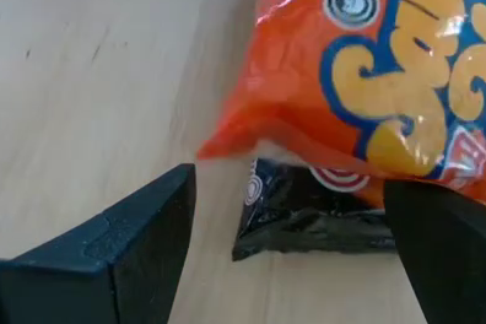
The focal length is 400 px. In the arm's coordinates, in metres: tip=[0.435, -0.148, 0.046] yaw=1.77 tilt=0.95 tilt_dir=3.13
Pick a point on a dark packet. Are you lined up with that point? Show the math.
Dark packet: pixel (306, 215)
Where the gripper would land, going straight down: (288, 178)
Error right in the image ≈ 0.013 m
Error up in the image ≈ -0.003 m
Image right, in the arm's axes = (cos(yaw), sin(yaw)) = (cos(1.77), sin(1.77)) = (-0.198, 0.980)
Image up, in the arm's axes = (-sin(yaw), cos(yaw)) = (-0.980, -0.198)
Move = error right * image right + error up * image up = 0.013 * (-0.198, 0.980) + (-0.003) * (-0.980, -0.198) = (0.000, 0.013) m
Goal = tip + move = (0.435, -0.148) + (0.000, 0.013) = (0.435, -0.135) m
Distance to move = sqrt(0.000^2 + 0.013^2) = 0.013 m
Lined up (within 0.02 m)? 0.013 < 0.02, so yes
